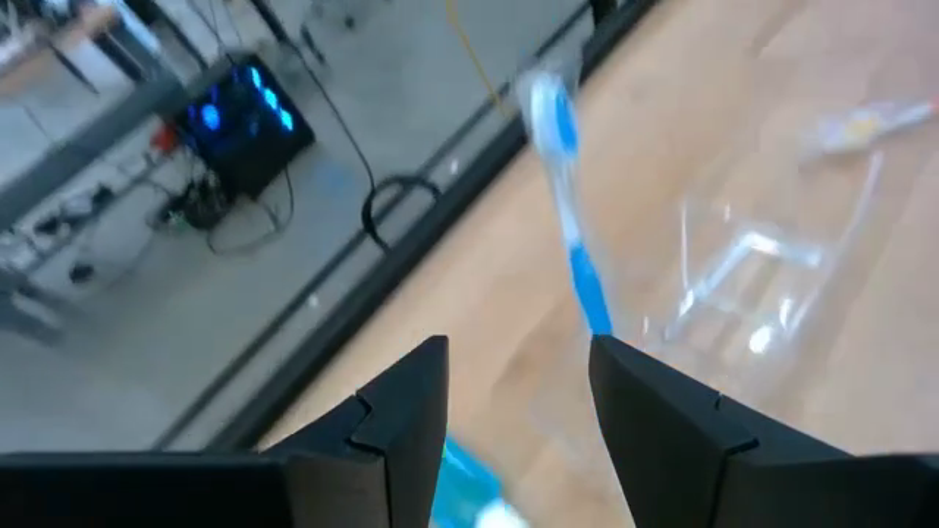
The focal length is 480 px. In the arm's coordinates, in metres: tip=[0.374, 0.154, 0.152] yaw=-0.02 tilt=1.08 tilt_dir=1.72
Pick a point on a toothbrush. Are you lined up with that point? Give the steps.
Toothbrush: at (549, 100)
Where the gripper would land, going straight down: (597, 517)
Error right in the image ≈ 0.019 m, after correcting for the viewing angle (in raw pixels, the point is left of the landing spot)
Error up in the image ≈ 0.106 m
Image right, in the arm's axes = (cos(yaw), sin(yaw)) = (cos(-0.02), sin(-0.02)) = (1.000, -0.020)
Image up, in the arm's axes = (-sin(yaw), cos(yaw)) = (0.020, 1.000)
Move = error right × image right + error up × image up = 0.019 × (1.000, -0.020) + 0.106 × (0.020, 1.000) = (0.021, 0.106) m
New position = tip + move = (0.374, 0.154) + (0.021, 0.106) = (0.395, 0.260) m
Length of the move = √(0.021² + 0.106²) = 0.108 m
Lined up (within 0.02 m)? 0.108 ≥ 0.02, so no
